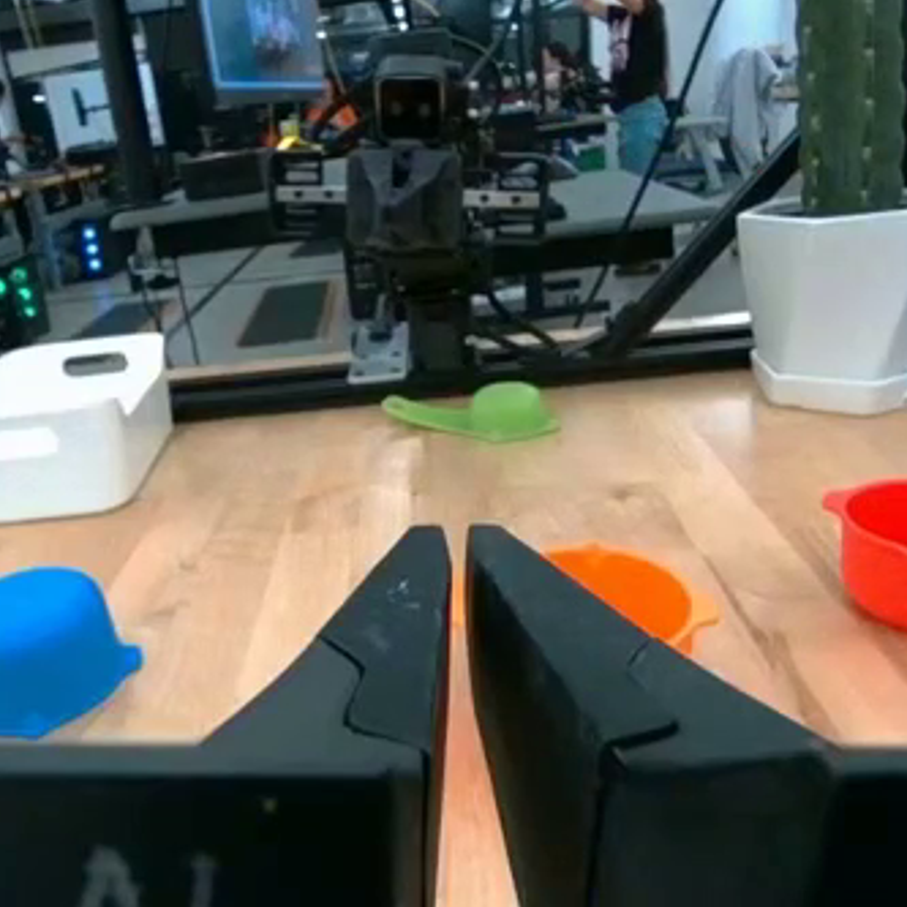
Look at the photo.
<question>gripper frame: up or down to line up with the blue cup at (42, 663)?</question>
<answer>Down.</answer>
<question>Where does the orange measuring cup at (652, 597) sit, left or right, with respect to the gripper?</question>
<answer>Right.</answer>
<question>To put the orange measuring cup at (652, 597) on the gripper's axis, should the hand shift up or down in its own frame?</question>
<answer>Down.</answer>
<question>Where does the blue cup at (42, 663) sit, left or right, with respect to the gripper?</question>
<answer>Left.</answer>
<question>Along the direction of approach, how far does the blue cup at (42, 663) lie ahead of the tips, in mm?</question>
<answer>About 230 mm.</answer>
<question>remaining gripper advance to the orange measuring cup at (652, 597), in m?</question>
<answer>About 0.205 m.</answer>
